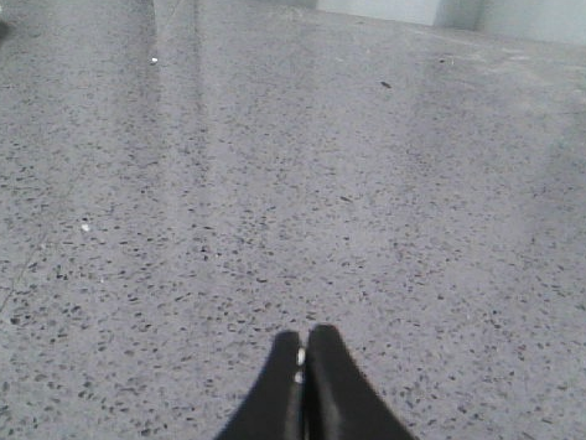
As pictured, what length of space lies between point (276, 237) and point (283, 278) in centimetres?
2.7

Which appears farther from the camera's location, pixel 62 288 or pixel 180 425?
pixel 62 288

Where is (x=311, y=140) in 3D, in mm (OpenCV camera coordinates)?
(10, -44, 338)

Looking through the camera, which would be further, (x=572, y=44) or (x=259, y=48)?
(x=572, y=44)

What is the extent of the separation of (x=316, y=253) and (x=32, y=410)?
119 millimetres

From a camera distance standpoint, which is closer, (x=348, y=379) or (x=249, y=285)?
(x=348, y=379)

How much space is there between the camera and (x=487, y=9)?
2.022 feet

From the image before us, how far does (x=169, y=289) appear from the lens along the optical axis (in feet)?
0.713

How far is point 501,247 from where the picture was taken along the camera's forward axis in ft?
0.891

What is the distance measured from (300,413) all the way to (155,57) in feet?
1.199

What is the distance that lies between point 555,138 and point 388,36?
203 millimetres

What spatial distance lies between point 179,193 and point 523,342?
15.3 centimetres

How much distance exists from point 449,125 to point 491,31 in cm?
29.5

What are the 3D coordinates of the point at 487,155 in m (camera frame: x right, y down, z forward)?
(0.113, -0.038, 0.354)

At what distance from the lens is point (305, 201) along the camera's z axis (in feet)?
0.923

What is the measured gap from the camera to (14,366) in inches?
7.09

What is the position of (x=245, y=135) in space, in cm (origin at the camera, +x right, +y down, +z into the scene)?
(-2.6, -4.6, 33.0)

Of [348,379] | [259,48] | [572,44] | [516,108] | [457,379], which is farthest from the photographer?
[572,44]

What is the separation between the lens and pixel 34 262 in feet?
0.721

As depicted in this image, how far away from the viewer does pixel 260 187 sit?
0.936 feet

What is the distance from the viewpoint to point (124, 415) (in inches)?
6.74

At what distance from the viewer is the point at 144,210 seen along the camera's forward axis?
25.7cm

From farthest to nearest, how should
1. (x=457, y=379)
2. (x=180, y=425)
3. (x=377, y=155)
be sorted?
(x=377, y=155) → (x=457, y=379) → (x=180, y=425)
